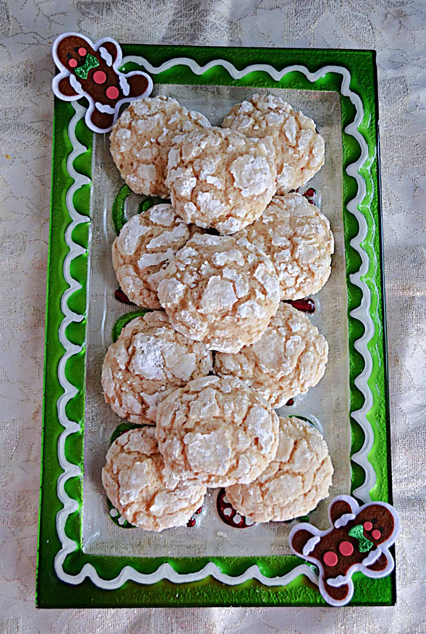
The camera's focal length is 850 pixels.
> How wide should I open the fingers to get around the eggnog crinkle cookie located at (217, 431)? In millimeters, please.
63
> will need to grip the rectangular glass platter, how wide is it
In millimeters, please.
150
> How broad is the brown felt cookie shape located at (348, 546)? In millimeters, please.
47
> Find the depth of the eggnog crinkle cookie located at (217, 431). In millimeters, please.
444
